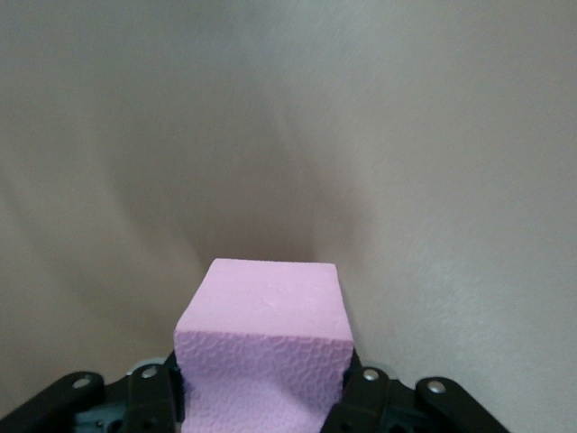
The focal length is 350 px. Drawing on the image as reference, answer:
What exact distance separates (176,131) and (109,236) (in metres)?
0.082

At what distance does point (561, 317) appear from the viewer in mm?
187

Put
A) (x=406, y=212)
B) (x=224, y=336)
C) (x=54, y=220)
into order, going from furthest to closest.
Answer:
(x=54, y=220), (x=406, y=212), (x=224, y=336)

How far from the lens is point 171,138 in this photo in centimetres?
20.8

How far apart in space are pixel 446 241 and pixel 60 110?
24.5cm

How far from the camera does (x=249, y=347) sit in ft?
0.389

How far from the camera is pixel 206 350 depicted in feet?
0.391

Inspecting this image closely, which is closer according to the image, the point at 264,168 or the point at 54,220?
the point at 264,168

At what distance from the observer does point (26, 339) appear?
24.6 centimetres

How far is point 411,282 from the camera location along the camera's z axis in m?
0.197

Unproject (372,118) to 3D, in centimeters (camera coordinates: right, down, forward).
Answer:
(4.4, -5.5, 18.8)

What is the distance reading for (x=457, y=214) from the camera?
0.188m

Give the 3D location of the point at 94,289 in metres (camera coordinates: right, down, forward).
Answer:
(-0.131, 0.046, 0.231)

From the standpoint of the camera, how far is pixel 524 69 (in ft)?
0.570

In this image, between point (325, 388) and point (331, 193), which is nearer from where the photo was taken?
point (325, 388)

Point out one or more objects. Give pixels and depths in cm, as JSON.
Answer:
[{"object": "pink cube", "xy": [266, 338], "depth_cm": 11.8}]

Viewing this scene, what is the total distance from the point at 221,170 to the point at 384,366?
0.151 meters

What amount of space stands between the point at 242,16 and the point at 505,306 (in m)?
0.216
